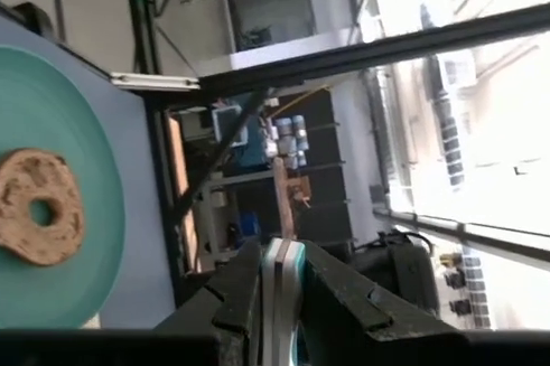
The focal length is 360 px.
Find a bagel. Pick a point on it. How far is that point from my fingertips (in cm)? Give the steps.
Where the fingertips would meet: at (275, 254), depth ≈ 10.9 cm
Bagel: at (30, 177), depth ≈ 30.4 cm
Forward = object depth - fingertip depth = 30.4 - 10.9 = 19.5 cm
Right of the fingertips ≈ -18.7 cm
Down from the fingertips ≈ -3.1 cm
Distance = sqrt(forward^2 + right^2 + down^2) = sqrt(19.5^2 + (-18.7)^2 + (-3.1)^2) = 27.2 cm
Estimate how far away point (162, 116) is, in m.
0.700
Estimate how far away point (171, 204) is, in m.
0.663
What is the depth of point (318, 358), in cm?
8.2
